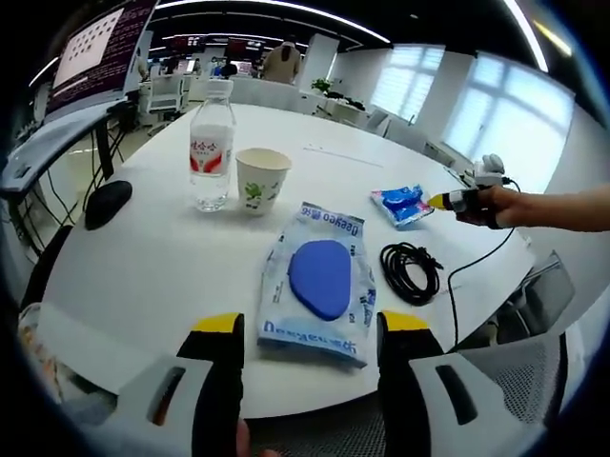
Which one is farther, camera-wise: the white paper cup @ (263, 168) or the blue packet @ (403, 205)?
Answer: blue packet
